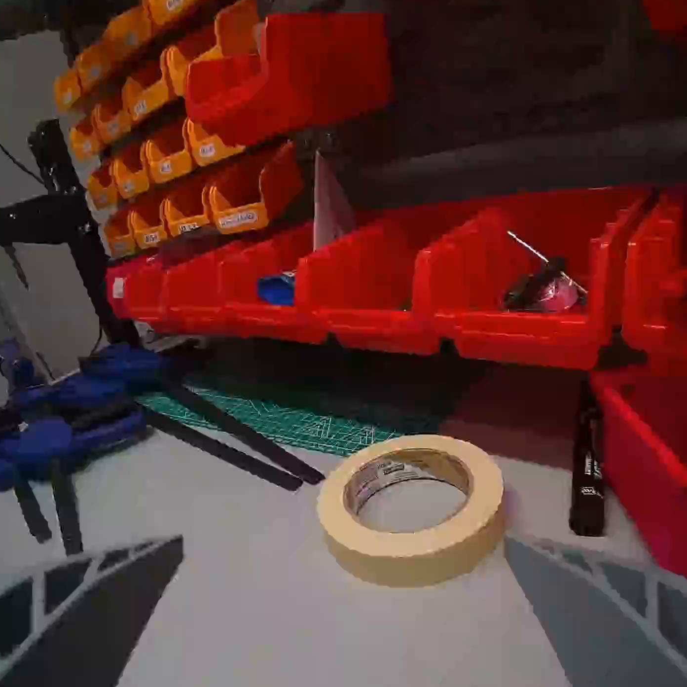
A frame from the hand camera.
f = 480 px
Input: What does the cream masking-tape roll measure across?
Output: 10.9 cm
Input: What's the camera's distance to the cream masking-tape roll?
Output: 24.8 cm
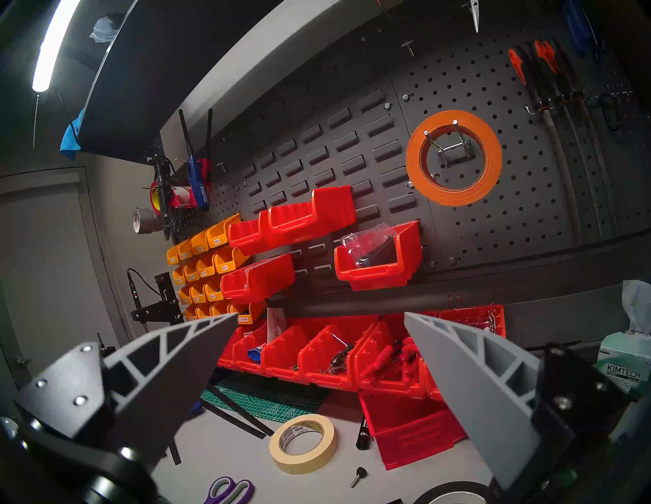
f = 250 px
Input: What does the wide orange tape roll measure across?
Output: 11.3 cm
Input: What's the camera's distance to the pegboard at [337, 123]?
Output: 49.1 cm
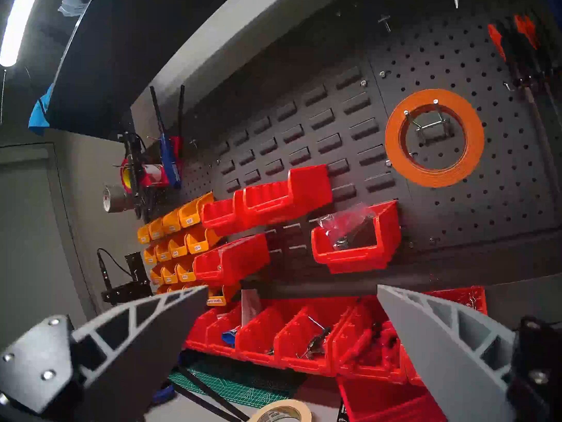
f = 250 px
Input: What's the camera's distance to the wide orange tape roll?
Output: 27.4 cm
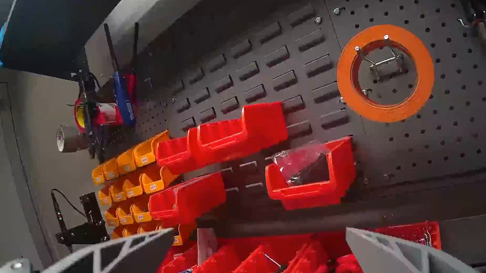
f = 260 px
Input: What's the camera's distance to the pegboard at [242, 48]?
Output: 53.3 cm
